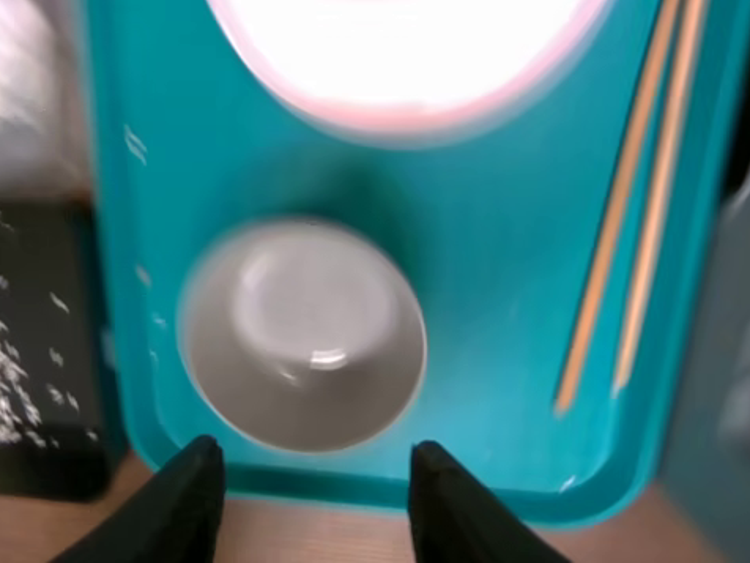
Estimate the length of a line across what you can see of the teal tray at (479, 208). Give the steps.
Real size ≈ 30.1 cm
Opposite edges: (106, 260), (701, 260)
Apparent size = 701 − 106 = 595 px
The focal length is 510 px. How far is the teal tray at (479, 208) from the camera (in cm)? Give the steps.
Depth = focal length × real size ÷ apparent size = 510 × 30.1 ÷ 595 = 25.8 cm
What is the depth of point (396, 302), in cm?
25.3
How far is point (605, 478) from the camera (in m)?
0.283
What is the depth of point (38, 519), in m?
0.373
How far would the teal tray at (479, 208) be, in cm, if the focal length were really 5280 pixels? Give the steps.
Depth = focal length × real size ÷ apparent size = 5280 × 30.1 ÷ 595 = 267.1 cm
